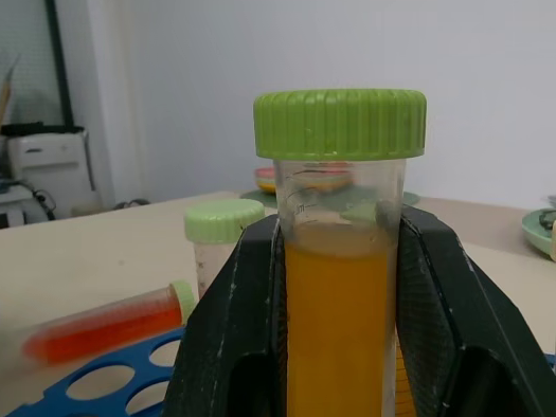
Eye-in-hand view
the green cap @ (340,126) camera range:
69 mm
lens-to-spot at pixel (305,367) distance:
85 mm
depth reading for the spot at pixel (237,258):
76 mm
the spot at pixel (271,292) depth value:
66 mm
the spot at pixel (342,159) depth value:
71 mm
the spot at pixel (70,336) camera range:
286 mm
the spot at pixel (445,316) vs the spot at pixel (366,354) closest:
The spot at pixel (445,316)
